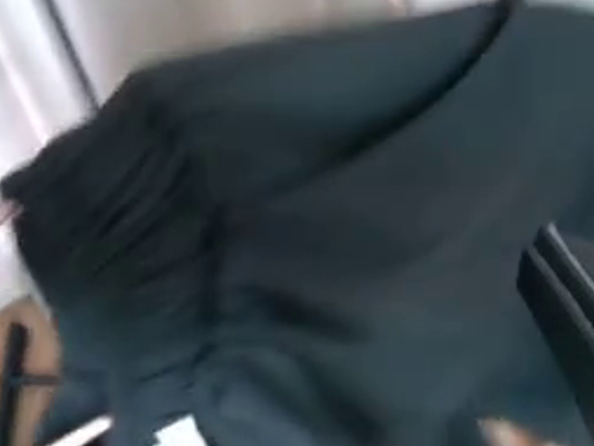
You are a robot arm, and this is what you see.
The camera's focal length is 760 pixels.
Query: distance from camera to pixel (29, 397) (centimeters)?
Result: About 137.7cm.
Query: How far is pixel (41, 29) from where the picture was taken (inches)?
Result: About 32.9in.
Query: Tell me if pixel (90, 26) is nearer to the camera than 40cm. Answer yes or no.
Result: No.
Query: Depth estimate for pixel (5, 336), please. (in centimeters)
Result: About 145.6cm.
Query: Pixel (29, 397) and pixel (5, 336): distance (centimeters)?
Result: About 15.2cm.
